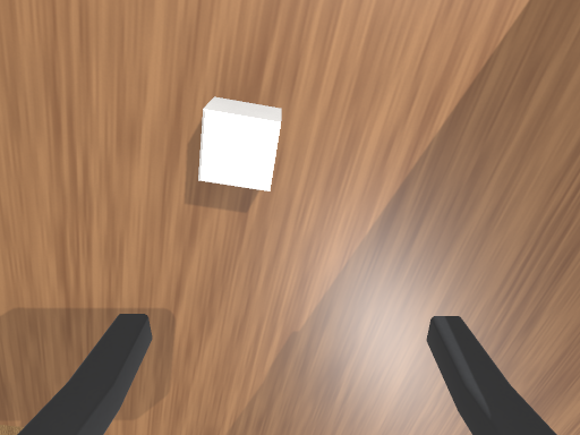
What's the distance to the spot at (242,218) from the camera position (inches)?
6.8
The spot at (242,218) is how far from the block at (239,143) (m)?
0.049
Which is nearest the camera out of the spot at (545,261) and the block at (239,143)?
block at (239,143)
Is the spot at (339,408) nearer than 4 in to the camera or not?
no
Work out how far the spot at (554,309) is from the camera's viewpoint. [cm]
20.0
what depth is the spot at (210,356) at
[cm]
21.2
